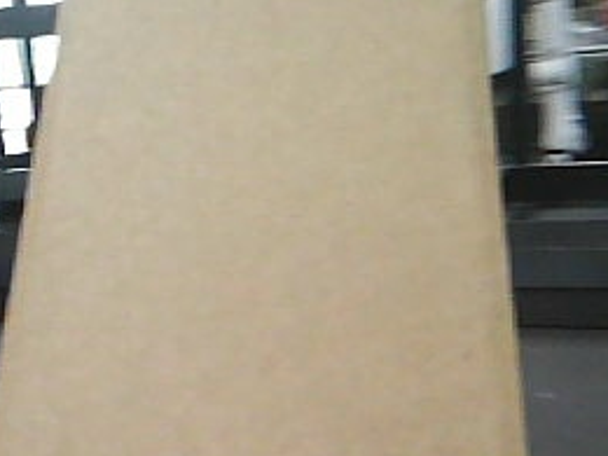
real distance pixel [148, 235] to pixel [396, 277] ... 2.1 cm
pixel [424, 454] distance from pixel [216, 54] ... 3.9 cm
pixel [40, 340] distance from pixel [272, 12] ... 3.5 cm
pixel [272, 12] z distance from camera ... 10.4 cm
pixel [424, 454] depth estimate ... 9.1 cm
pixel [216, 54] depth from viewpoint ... 10.3 cm
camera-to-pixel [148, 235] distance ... 9.8 cm
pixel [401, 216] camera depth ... 9.8 cm
